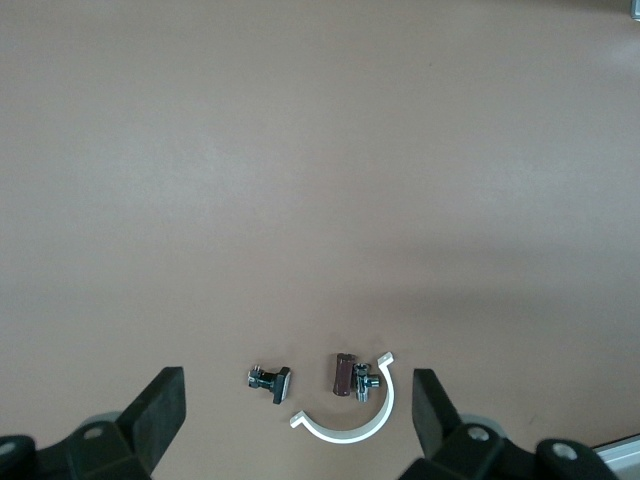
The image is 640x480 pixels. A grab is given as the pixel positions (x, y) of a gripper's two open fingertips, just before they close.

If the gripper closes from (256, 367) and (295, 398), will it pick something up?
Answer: No

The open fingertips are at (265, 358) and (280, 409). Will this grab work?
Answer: Yes

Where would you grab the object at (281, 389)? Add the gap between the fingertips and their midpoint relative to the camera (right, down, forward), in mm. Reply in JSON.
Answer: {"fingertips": [[275, 406], [277, 359]], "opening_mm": 82, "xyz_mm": [-76, 225, 628]}

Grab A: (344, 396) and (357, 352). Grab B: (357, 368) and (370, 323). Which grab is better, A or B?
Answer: A

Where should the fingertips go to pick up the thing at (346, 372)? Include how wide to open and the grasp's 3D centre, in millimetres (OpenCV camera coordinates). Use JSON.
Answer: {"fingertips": [[341, 401], [364, 352]], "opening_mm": 90, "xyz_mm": [49, 216, 630]}

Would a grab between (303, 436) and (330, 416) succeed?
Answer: Yes

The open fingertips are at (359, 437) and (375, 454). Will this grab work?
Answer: No

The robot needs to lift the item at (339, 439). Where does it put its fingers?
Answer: [[354, 421], [369, 438]]

